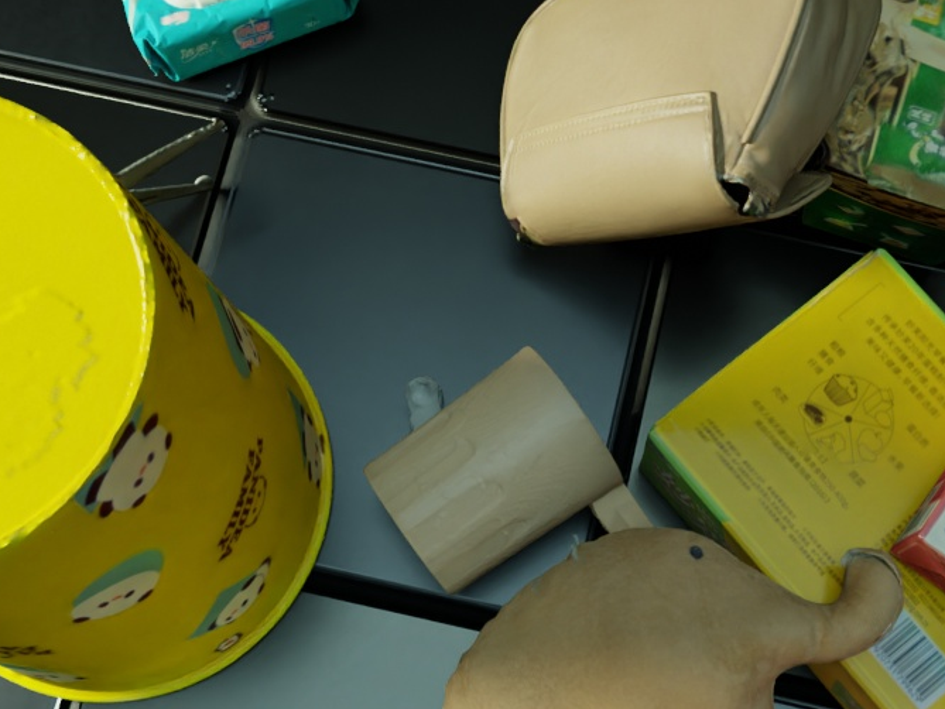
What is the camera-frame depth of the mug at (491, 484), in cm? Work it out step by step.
Edge pixels: (417, 558), (597, 431)
Real size across the view ~ 11.0 cm
Apparent size = sqrt((597 - 417)**2 + (558 - 431)**2) = 220 px
Focal length ~ 1300 px
Distance from the camera = focal length * real size / apparent size = 1300 * 11.0 / 220 = 65.0 cm
